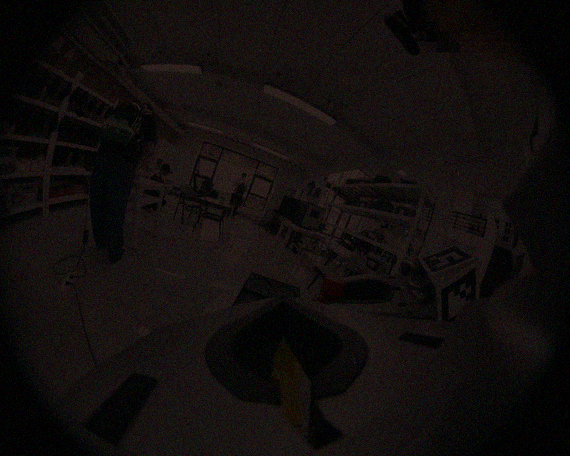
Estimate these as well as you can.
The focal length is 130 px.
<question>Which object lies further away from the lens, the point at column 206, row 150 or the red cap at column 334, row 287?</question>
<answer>the point at column 206, row 150</answer>
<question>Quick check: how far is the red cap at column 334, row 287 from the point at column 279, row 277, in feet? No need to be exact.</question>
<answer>7 feet</answer>
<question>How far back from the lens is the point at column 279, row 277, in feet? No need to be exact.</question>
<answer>7 feet</answer>
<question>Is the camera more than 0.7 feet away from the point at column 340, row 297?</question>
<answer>no</answer>
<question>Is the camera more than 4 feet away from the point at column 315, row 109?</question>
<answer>yes</answer>
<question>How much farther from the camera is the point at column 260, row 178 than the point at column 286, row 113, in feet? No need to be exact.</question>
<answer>7 feet</answer>
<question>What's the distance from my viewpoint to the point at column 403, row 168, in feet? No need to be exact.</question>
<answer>7 feet</answer>
